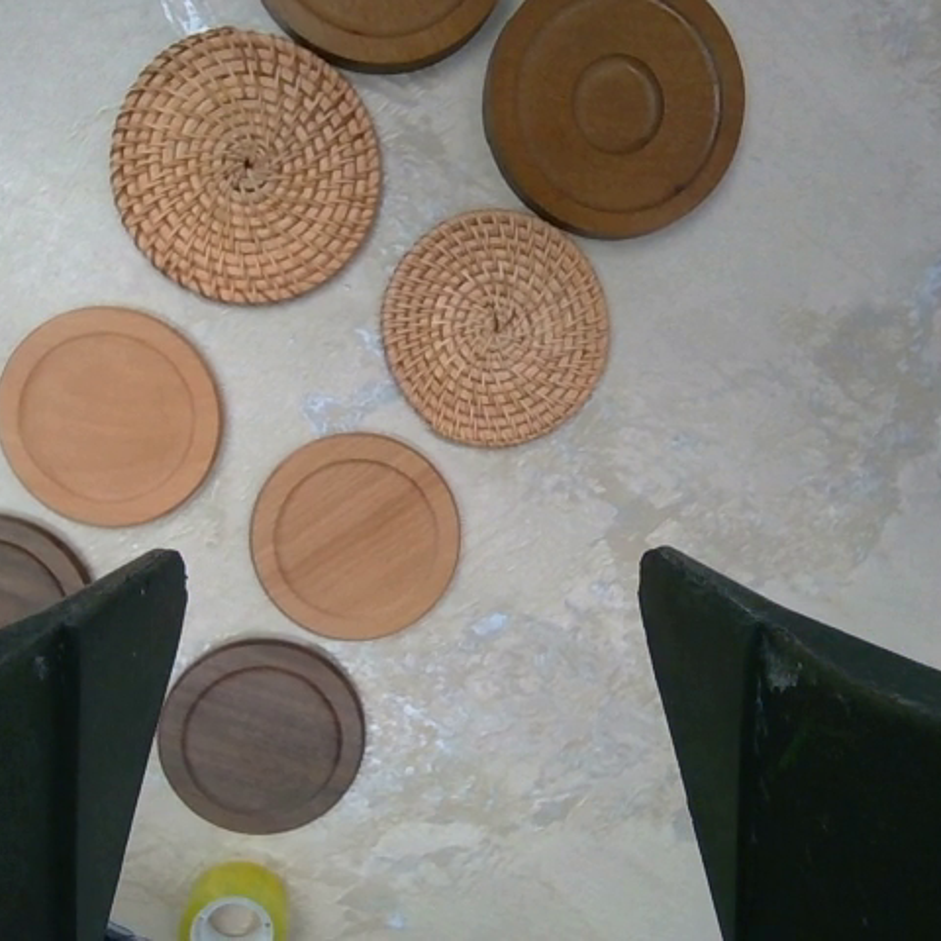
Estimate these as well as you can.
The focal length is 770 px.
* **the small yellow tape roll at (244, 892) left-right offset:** left by 75mm
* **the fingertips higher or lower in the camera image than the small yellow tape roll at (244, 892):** higher
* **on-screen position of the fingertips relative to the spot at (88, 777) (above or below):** above
